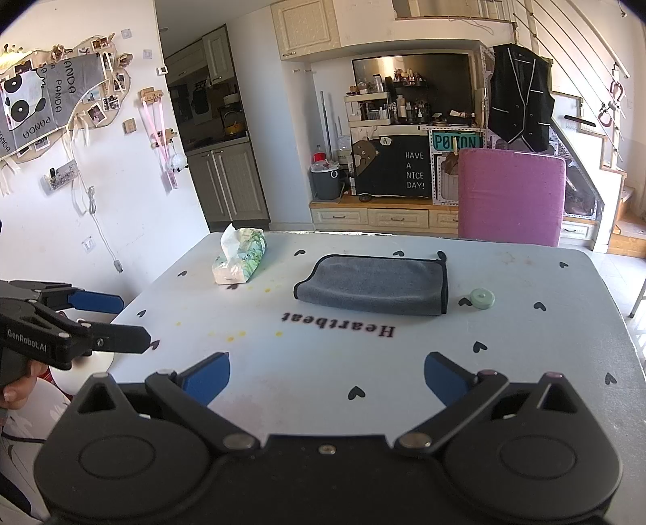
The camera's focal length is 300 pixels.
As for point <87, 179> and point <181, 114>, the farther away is point <181, 114>.
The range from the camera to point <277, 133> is 2.24 m.
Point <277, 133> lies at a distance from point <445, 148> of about 1.33 m.
